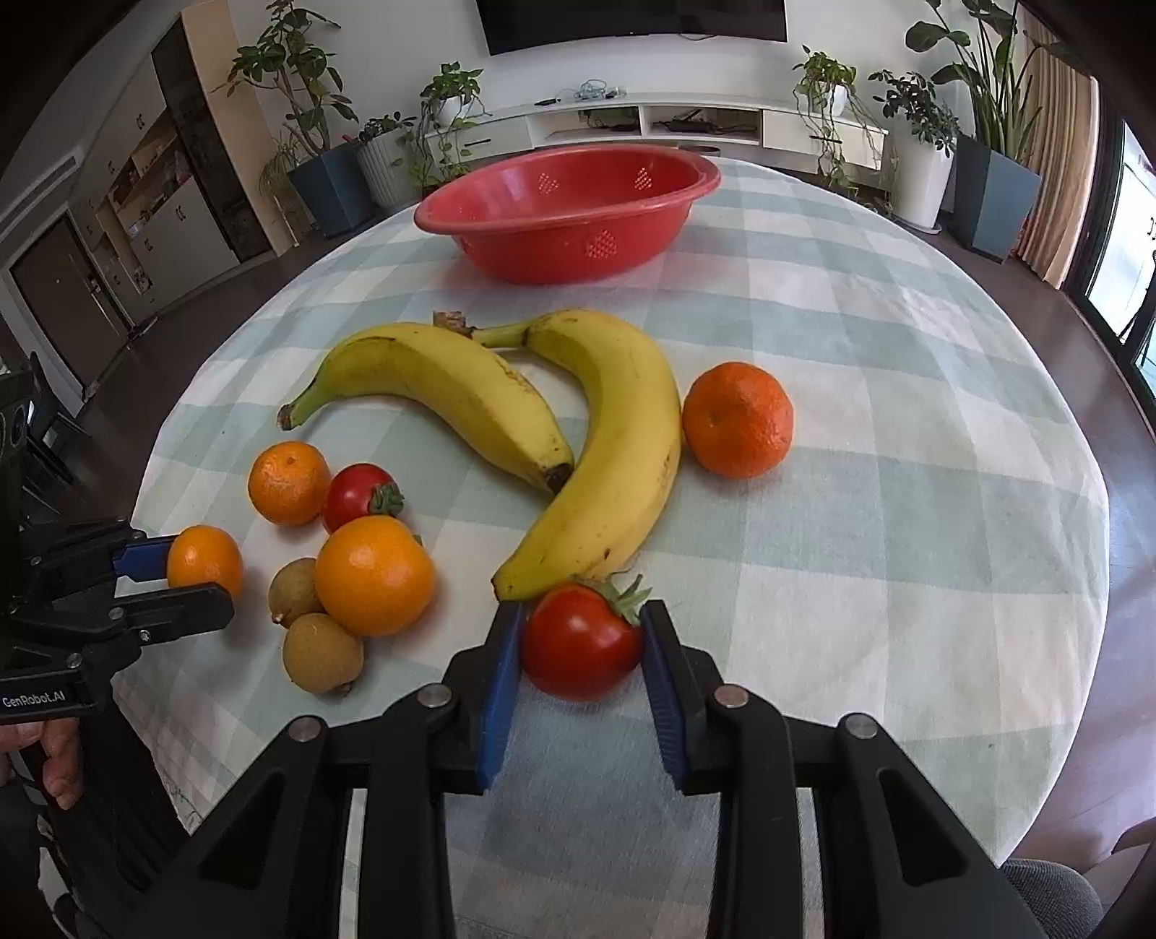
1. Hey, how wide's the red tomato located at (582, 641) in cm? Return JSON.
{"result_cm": 2.9}
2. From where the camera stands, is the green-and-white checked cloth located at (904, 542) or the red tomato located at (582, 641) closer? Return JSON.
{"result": "red tomato"}
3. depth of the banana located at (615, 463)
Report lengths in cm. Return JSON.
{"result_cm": 12.8}
